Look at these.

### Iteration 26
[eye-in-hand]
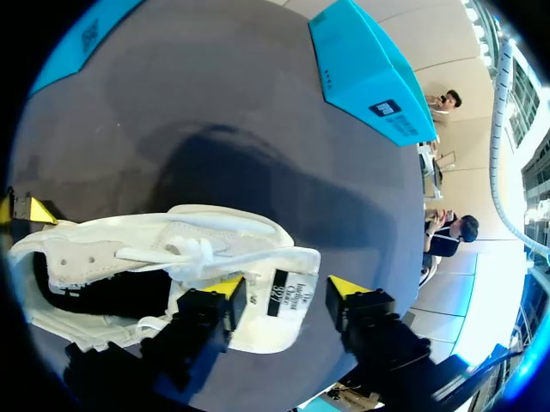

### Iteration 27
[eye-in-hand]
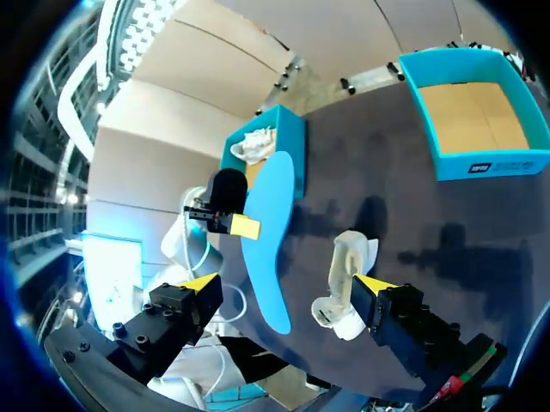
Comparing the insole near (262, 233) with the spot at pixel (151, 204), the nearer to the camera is the insole near (262, 233).
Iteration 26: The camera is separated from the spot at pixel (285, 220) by 221 mm.
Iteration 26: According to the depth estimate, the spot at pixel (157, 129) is 134 mm from the camera.
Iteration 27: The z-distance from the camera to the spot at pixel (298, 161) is 577 mm.
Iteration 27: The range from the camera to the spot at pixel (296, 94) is 1871 mm.
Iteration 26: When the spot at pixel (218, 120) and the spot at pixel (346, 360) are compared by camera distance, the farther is the spot at pixel (346, 360).
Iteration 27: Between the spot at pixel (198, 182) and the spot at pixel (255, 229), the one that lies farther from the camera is the spot at pixel (198, 182).
